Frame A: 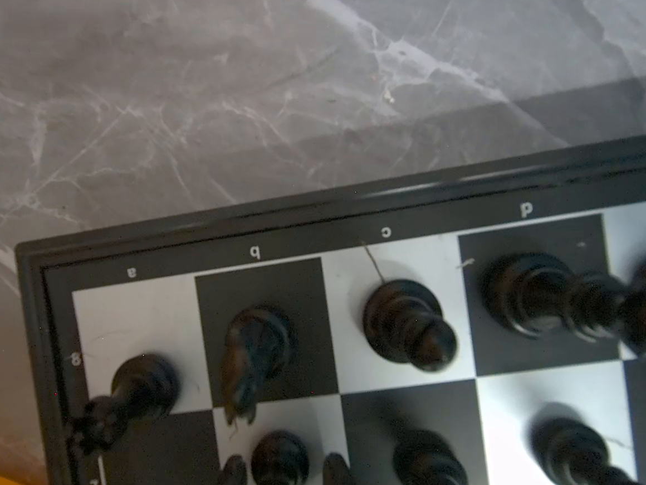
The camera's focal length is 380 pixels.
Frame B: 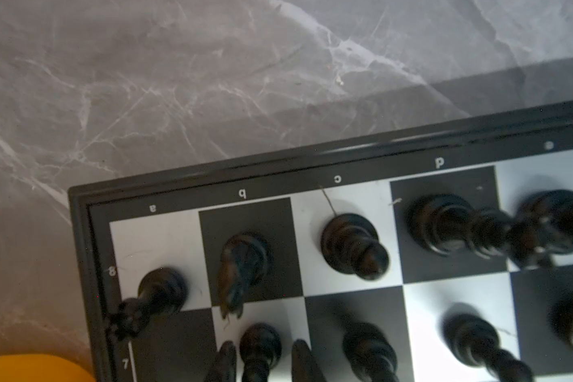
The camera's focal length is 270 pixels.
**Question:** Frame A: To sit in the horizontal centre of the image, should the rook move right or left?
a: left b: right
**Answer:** b

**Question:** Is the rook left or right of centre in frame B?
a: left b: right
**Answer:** a

